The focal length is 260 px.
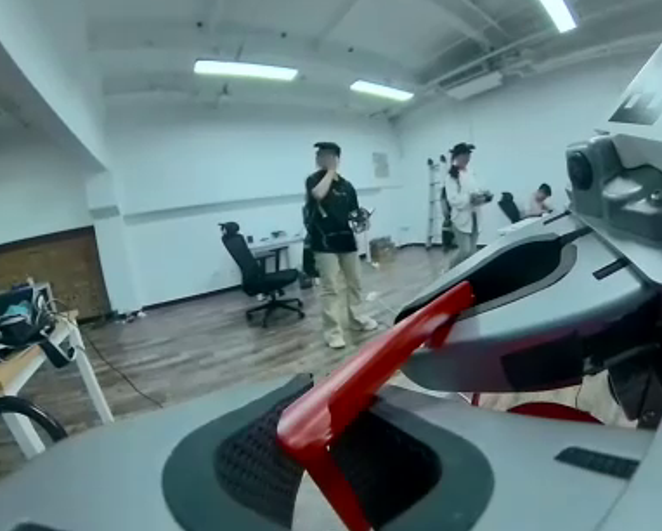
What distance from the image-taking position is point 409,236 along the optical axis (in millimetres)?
6271

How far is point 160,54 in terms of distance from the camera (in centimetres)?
230.0

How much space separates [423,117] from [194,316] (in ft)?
18.617

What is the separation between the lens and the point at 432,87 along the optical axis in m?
3.968

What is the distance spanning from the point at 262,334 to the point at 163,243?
8.009ft

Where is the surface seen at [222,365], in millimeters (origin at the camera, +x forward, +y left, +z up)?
(1960, 854, -812)

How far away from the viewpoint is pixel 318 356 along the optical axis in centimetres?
199.1

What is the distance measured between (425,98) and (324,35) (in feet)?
9.364

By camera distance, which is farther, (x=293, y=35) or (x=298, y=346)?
(x=293, y=35)

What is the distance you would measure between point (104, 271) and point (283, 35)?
4.183 m

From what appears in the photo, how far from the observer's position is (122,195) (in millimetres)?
3158

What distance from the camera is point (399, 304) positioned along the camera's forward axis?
2827 millimetres

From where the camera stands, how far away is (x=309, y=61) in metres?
3.079

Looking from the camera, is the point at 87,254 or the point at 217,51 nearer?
the point at 217,51

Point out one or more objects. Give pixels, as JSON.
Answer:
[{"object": "red handle", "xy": [382, 358]}]

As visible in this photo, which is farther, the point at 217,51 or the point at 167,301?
the point at 167,301

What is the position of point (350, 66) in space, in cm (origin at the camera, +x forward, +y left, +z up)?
(342.6, -34.9, 303.3)

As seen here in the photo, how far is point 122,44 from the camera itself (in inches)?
72.41
